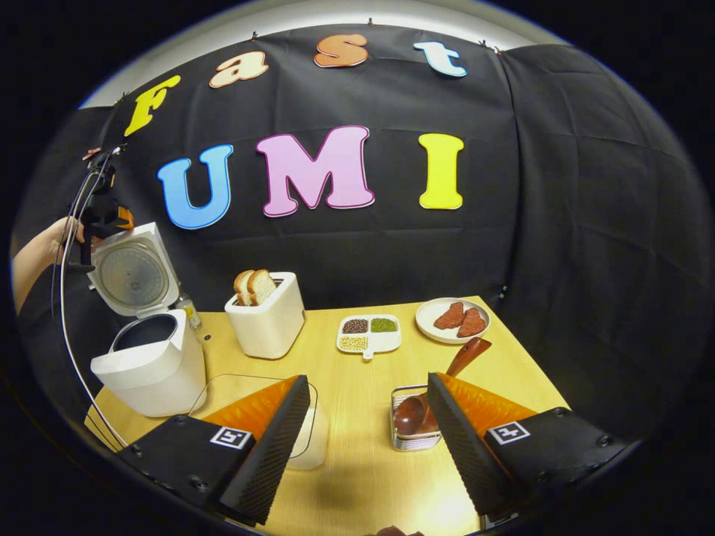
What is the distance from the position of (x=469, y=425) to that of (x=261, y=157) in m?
0.826

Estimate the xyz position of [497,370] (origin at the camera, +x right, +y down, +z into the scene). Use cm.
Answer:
(29.2, 24.4, 39.9)

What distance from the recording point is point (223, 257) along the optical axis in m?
0.751

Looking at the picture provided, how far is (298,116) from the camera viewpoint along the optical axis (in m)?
0.607

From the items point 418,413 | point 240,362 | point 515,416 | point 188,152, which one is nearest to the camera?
point 515,416

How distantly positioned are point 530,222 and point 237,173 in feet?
3.613

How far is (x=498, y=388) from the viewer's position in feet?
1.152

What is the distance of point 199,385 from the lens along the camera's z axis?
0.353 meters

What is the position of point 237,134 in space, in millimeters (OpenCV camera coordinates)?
(-400, -500, 598)

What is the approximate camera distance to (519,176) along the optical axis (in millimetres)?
760

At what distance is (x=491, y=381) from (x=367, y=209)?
650mm

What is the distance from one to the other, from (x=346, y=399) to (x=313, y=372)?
0.113 metres

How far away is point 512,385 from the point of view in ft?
1.131

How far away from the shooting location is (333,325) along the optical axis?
648 mm

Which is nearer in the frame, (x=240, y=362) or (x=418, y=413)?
(x=418, y=413)

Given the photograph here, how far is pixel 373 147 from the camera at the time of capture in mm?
679

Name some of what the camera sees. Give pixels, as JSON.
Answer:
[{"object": "clear chopstick holder", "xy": [412, 439]}]

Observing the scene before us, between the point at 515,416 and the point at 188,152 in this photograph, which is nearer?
the point at 515,416
